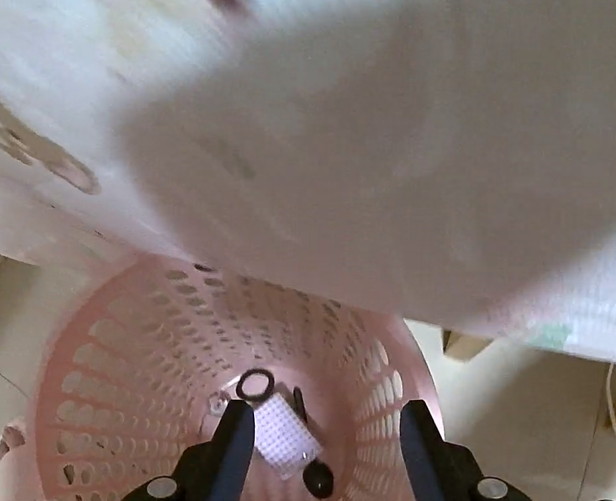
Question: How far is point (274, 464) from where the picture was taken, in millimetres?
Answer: 361

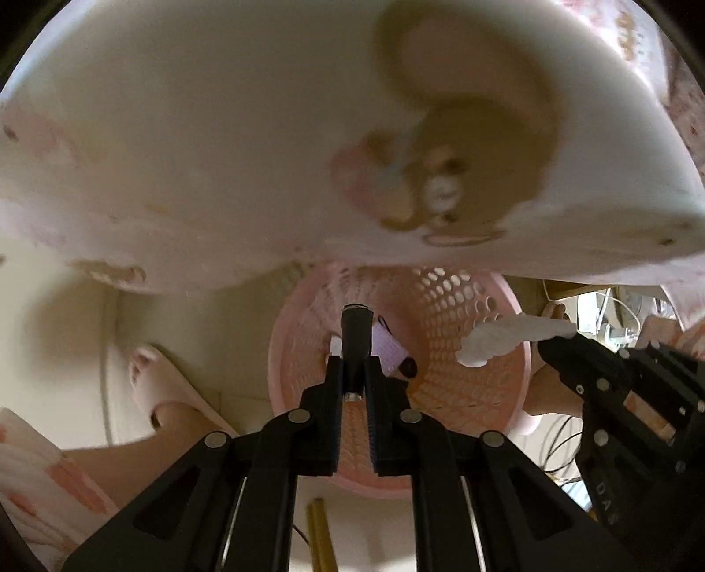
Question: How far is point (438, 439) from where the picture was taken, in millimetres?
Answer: 68

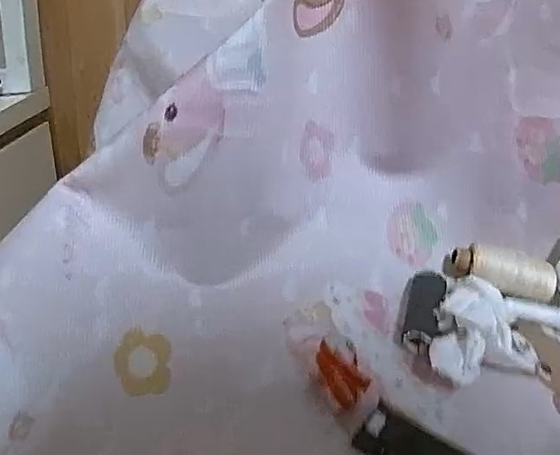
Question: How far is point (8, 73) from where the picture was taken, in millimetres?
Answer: 507

